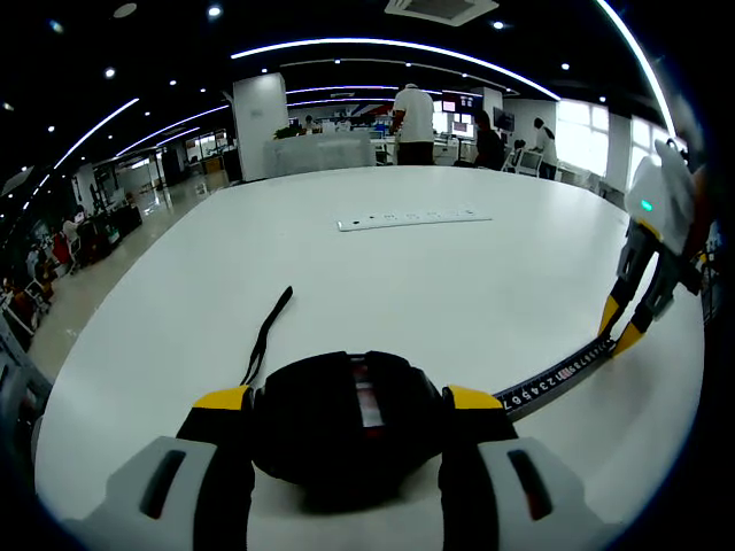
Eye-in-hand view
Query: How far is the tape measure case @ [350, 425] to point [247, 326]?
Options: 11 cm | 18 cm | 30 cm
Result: 18 cm
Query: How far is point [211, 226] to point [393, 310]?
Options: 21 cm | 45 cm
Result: 45 cm
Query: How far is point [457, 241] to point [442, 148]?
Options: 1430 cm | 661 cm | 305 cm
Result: 305 cm
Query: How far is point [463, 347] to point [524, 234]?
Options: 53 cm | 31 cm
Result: 31 cm
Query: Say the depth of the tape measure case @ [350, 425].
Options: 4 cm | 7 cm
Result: 7 cm
